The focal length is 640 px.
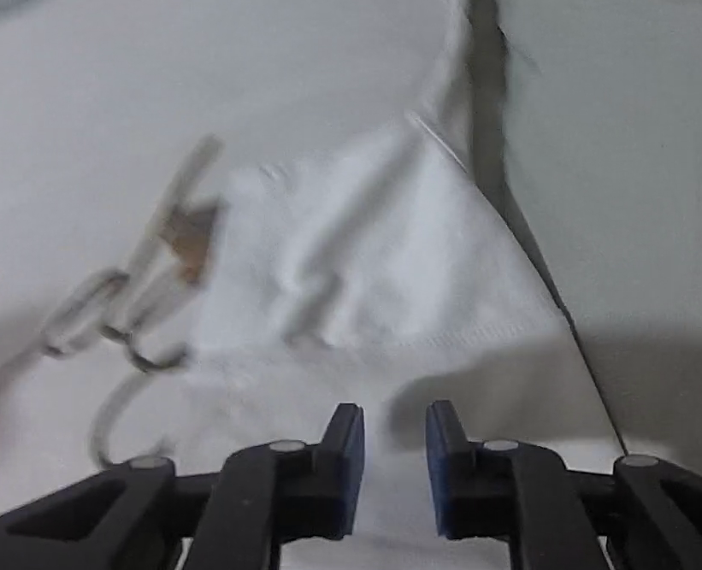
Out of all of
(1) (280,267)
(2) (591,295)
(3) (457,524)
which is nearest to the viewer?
(3) (457,524)

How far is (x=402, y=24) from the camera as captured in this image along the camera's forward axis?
0.30 metres

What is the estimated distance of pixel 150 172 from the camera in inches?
11.60

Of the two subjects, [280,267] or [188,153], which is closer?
[280,267]

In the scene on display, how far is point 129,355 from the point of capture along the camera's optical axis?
22.8 centimetres

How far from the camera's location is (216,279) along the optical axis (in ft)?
0.76

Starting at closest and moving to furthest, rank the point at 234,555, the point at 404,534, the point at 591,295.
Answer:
the point at 234,555
the point at 404,534
the point at 591,295

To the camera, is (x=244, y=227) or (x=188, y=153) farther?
(x=188, y=153)

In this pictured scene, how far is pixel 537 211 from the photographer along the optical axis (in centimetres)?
21.8

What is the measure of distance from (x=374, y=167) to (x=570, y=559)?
196mm

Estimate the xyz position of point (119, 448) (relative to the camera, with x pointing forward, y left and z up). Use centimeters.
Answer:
(20.2, 7.9, -5.5)

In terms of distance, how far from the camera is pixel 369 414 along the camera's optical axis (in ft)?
0.61

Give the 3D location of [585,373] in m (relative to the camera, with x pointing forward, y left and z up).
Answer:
(0.178, -0.068, -0.026)

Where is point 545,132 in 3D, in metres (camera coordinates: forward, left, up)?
(0.230, -0.073, 0.058)

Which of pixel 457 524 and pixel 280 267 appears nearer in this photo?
pixel 457 524

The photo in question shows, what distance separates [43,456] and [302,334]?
10.9 centimetres

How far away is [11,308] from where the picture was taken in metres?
0.27

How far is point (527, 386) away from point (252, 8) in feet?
0.93

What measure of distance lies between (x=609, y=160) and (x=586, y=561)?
0.17 meters

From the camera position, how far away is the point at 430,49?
0.28 metres

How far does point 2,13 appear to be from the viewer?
542mm

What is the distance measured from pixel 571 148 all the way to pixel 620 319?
71 millimetres

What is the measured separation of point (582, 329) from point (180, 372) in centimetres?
13.3
